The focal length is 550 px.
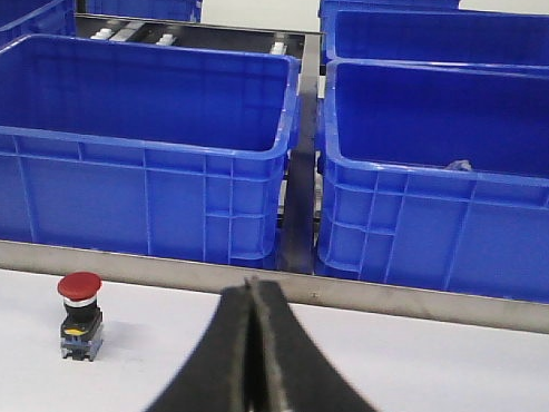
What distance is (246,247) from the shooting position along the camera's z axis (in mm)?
614

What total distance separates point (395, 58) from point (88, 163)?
28.02 inches

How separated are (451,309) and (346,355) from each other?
0.14m

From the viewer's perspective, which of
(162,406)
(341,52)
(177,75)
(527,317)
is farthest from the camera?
(341,52)

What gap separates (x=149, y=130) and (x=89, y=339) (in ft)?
1.44

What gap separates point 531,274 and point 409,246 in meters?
0.13

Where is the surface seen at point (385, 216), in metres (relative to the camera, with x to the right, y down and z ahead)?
(0.114, 0.010, 0.573)

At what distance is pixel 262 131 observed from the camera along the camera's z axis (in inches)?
33.65

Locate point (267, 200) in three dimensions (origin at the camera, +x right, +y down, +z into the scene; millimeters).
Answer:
(-7, -5, 583)

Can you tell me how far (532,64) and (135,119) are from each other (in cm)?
74.9

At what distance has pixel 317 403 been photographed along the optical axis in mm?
73

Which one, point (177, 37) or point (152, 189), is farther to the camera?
point (177, 37)

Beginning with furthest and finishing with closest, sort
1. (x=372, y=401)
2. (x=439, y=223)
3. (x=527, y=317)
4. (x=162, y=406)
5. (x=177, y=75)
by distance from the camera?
(x=177, y=75) > (x=527, y=317) > (x=439, y=223) > (x=372, y=401) > (x=162, y=406)

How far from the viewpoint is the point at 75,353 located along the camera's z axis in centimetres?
51.2

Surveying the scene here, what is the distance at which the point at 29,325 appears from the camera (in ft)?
1.81

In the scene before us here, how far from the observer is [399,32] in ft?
3.48

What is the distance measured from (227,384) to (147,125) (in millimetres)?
825

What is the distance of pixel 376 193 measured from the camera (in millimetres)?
554

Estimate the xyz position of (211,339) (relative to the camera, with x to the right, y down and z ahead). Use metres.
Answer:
(-0.010, 0.022, 0.090)

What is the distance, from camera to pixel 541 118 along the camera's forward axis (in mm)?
810

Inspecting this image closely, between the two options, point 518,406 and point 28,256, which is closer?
point 518,406

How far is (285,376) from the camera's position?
8.0 cm

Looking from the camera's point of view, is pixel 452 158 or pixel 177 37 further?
pixel 177 37
